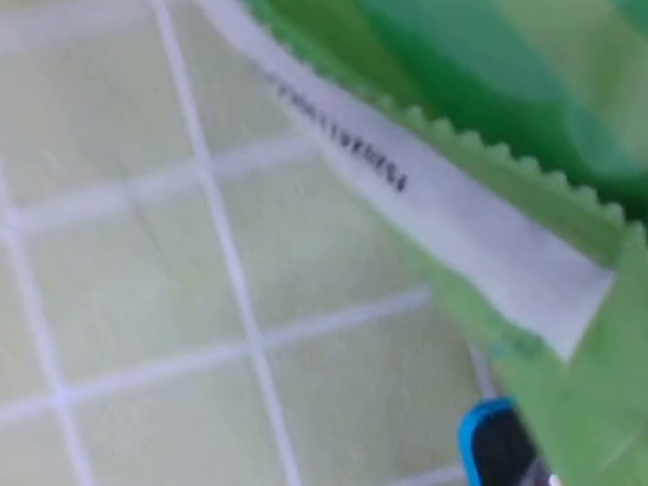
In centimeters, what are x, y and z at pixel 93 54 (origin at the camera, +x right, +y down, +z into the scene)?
(-5.1, -4.2, 26.2)

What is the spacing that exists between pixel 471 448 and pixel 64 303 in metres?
0.10

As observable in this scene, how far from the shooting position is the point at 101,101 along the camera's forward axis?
0.858 ft

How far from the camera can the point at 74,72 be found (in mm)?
262

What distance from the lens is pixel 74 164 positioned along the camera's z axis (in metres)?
0.26

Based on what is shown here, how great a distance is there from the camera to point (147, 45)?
0.26m

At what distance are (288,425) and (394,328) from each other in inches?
1.25

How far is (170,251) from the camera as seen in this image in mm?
259

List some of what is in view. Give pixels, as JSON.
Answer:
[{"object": "green bag", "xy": [633, 85]}]

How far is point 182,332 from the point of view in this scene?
0.848ft

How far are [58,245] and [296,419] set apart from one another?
0.07m

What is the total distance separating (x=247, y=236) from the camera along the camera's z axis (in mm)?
257

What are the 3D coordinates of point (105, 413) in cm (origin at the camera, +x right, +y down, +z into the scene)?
(-4.9, 3.8, 26.1)

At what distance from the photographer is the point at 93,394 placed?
261 millimetres

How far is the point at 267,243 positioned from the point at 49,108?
57 mm
